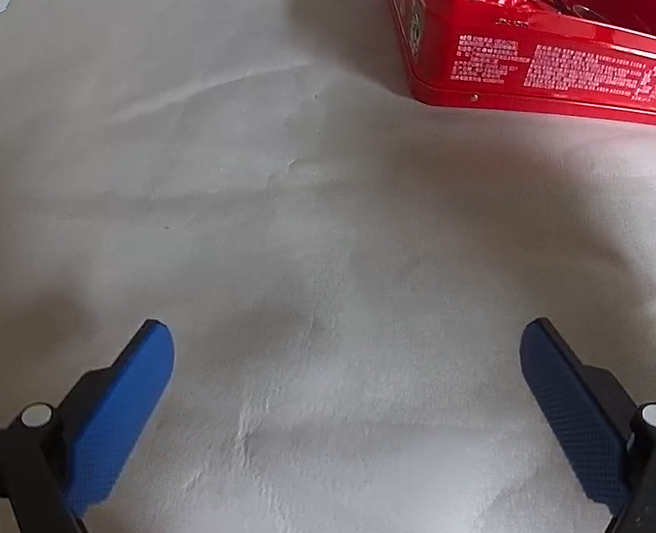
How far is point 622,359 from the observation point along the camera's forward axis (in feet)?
0.51

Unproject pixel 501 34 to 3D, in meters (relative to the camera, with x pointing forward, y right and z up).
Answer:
(0.185, 0.086, 0.113)

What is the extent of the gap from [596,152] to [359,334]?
0.17m

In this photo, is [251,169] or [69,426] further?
[251,169]

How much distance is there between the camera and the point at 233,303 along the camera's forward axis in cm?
16.9

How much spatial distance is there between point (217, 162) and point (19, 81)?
19.4 cm

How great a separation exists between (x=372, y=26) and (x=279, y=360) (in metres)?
0.23

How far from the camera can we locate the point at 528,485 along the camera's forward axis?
0.443ft

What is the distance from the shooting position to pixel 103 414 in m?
0.08

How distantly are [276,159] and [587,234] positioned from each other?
0.15 metres

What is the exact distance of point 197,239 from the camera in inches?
7.20

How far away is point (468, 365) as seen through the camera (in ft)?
0.52

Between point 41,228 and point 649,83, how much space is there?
352 mm

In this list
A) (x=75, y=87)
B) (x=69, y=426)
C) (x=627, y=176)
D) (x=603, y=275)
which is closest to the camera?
(x=69, y=426)

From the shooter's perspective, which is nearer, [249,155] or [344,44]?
[249,155]

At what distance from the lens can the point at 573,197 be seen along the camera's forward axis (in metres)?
0.20

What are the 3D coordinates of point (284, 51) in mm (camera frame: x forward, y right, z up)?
(250, -28, 132)

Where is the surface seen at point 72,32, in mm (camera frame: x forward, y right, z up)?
(271, -207, 176)

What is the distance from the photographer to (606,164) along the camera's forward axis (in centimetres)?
20.9

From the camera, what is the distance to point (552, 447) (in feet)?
0.46

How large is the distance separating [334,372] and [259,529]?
0.06 meters

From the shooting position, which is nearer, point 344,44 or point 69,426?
point 69,426

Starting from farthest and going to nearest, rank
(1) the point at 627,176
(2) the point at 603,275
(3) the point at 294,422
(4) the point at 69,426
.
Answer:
1. (1) the point at 627,176
2. (2) the point at 603,275
3. (3) the point at 294,422
4. (4) the point at 69,426
